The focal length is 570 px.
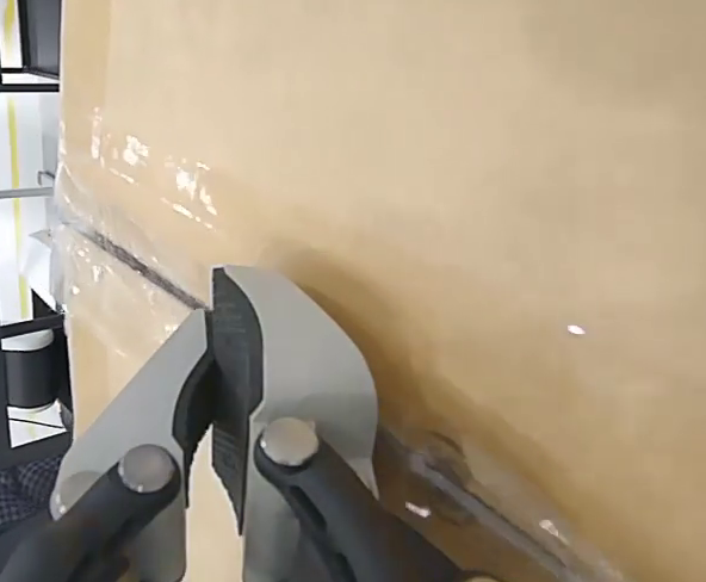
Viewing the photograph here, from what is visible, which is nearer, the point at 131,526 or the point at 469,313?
the point at 131,526

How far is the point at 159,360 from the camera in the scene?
0.103 m

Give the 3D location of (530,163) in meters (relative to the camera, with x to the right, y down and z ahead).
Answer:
(0.026, -0.018, 0.090)

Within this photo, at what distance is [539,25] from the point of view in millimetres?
85

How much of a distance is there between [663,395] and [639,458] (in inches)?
0.41

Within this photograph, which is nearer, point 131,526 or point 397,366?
point 131,526

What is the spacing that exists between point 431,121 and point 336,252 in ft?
0.108

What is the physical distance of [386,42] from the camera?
102mm

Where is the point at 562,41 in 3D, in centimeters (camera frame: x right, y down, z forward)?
(2.9, -3.4, 8.4)

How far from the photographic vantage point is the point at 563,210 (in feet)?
0.291

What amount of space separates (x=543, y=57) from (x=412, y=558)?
0.069m

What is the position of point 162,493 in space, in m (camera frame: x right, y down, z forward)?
(-0.026, 0.028, 0.077)

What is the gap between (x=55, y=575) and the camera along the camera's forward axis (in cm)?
6.4

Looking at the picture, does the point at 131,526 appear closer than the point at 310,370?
Yes

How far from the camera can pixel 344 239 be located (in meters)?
0.117

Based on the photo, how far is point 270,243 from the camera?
132 mm

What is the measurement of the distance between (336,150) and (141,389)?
5.8 cm

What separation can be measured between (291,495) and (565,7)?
0.076 meters

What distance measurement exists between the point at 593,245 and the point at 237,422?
6.4 cm

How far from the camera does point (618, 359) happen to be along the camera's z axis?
0.088m

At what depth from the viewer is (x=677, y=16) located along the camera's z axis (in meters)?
0.074
